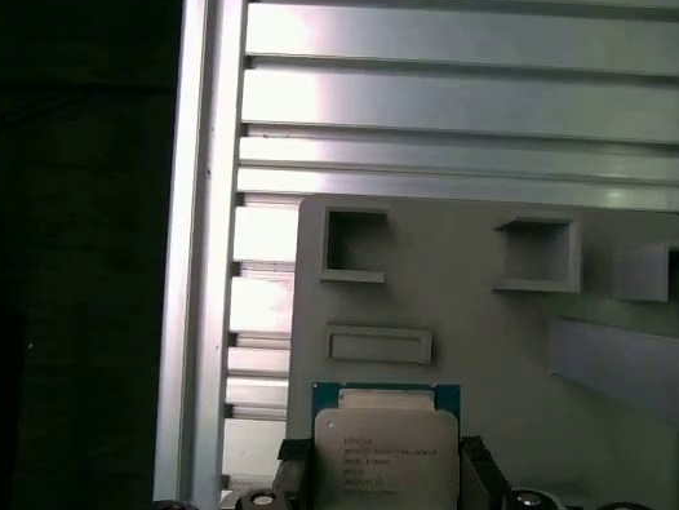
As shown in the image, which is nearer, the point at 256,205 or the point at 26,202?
the point at 256,205

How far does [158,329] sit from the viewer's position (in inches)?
44.52

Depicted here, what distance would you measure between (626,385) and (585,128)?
0.158 metres

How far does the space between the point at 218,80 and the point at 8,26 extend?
1.189 m

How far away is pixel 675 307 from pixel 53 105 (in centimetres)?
120.3

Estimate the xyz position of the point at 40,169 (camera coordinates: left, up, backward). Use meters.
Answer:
(0.672, 0.192, -1.164)

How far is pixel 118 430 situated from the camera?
1122mm

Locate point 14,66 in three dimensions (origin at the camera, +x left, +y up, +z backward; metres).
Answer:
(0.737, 0.428, -1.174)

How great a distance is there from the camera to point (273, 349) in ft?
0.957

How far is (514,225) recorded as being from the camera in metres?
0.262

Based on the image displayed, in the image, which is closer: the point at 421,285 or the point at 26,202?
the point at 421,285

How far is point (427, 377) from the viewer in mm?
280

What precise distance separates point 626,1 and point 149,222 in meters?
1.042

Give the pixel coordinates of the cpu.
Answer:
(385, 466)

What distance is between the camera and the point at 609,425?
276mm

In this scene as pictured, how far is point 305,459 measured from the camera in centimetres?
14.0

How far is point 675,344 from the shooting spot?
16.2 centimetres
